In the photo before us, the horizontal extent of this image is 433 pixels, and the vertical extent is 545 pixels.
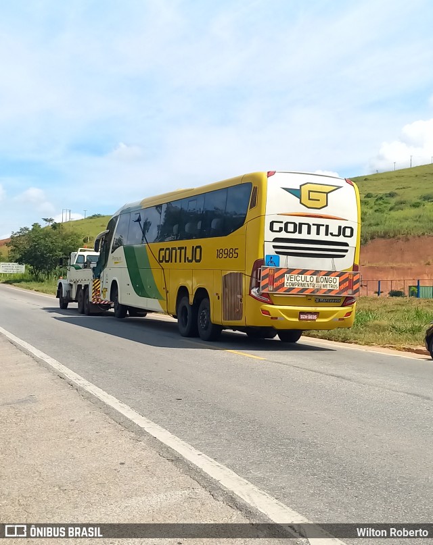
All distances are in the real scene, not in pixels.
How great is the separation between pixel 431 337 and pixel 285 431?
724 centimetres

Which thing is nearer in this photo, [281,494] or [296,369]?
[281,494]

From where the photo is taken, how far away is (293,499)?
14.6ft

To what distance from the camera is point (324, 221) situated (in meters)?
13.9

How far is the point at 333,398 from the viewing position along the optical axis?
8078 millimetres

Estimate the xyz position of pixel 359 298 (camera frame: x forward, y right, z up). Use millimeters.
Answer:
(38938, 8843, -1631)

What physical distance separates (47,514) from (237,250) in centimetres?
1017

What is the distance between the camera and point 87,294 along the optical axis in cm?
2527

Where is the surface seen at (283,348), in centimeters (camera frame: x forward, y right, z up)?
(1429, 151, -173)

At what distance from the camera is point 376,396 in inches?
325

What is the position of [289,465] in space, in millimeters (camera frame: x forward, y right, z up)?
(5242, 611, -1610)

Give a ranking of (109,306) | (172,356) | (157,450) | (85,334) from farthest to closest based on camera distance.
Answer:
1. (109,306)
2. (85,334)
3. (172,356)
4. (157,450)

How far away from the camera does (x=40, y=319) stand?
2172 cm

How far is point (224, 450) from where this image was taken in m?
5.67

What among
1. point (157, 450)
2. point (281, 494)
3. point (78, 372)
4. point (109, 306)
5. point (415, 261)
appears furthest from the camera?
point (415, 261)

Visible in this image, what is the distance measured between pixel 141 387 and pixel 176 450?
322cm

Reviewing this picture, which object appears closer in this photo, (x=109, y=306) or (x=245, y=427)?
(x=245, y=427)

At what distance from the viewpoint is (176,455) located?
5.51 metres

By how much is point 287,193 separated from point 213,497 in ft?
32.1

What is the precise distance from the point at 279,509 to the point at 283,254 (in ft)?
31.4

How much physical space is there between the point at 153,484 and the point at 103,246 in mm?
19654

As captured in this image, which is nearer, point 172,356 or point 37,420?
point 37,420

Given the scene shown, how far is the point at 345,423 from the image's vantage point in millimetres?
6750
